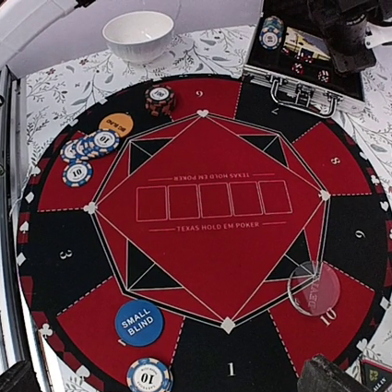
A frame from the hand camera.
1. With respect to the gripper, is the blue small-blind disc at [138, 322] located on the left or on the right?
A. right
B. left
B.
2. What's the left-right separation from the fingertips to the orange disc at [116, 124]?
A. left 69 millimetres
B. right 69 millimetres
A.
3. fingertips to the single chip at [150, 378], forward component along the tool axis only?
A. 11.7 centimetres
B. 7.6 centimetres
A.
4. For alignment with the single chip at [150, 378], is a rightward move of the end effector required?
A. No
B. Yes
A.
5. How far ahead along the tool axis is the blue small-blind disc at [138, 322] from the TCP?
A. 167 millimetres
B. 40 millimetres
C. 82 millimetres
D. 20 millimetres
A.
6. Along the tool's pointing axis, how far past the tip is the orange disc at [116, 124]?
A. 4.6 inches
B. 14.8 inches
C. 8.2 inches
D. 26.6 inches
B.
